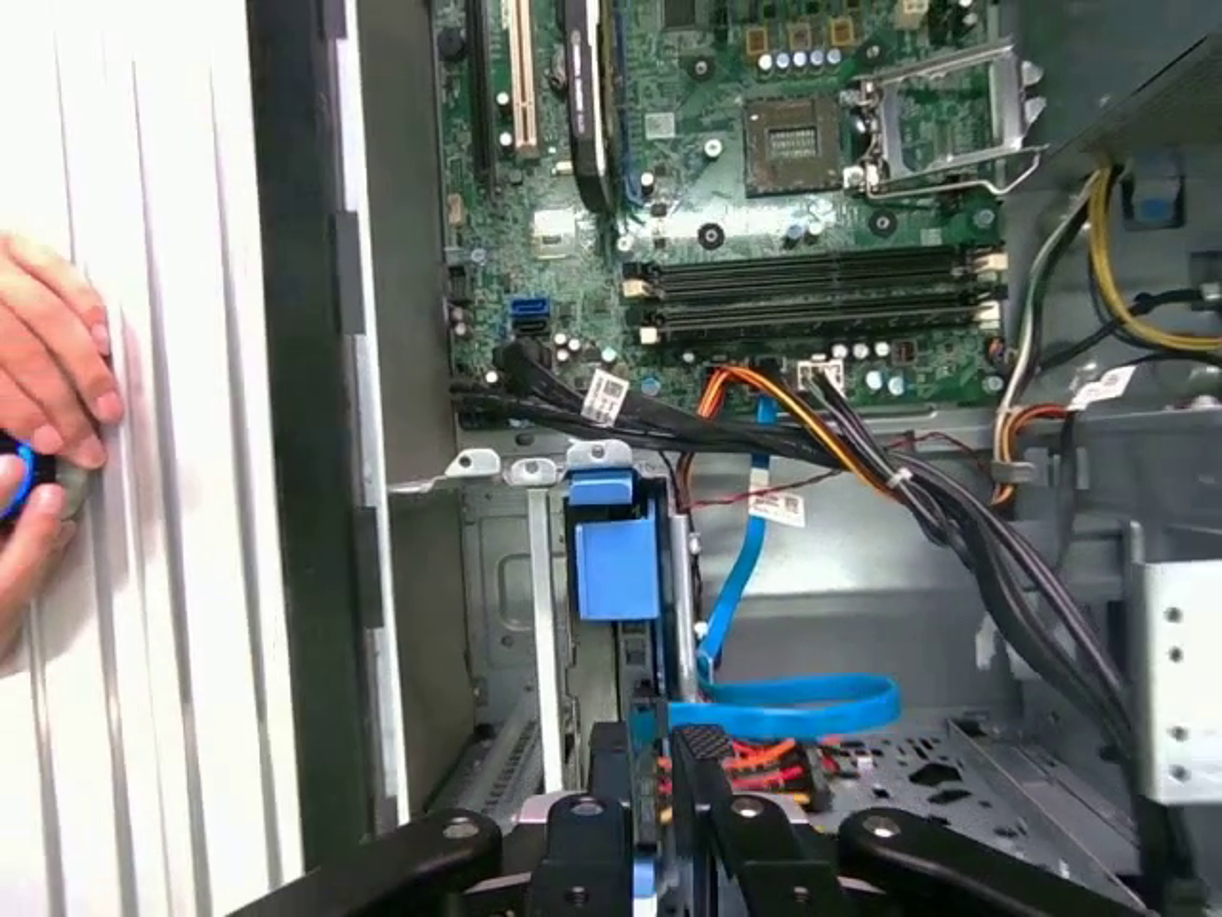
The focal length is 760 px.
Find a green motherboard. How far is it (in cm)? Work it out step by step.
Location: (732, 247)
Opposite edges: (445, 204), (997, 204)
Apparent span = 997 - 445 = 552 px
Actual span ≈ 24.4 cm
Distance = focal length · actual span / apparent span = 760 · 24.4 / 552 = 33.6 cm
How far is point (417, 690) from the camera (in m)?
0.268
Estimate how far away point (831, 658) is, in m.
0.355
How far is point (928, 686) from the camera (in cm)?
35.2
